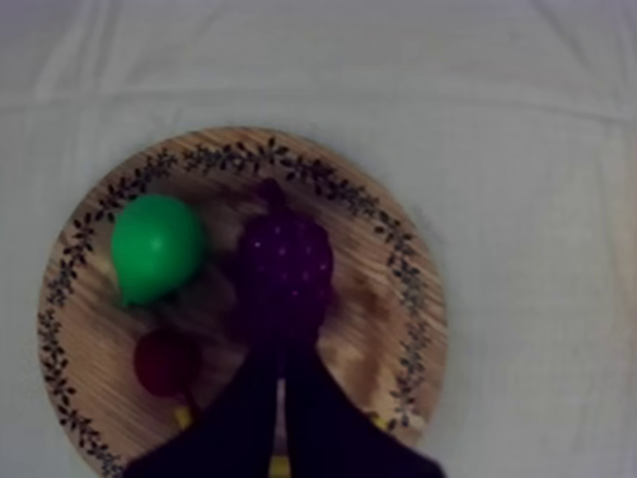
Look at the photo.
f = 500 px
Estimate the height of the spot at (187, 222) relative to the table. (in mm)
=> It's 44 millimetres up.
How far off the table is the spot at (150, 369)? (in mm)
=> It's 40 millimetres up.
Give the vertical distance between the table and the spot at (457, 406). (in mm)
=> It's 0 millimetres up.
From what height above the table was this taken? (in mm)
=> It's 354 millimetres up.
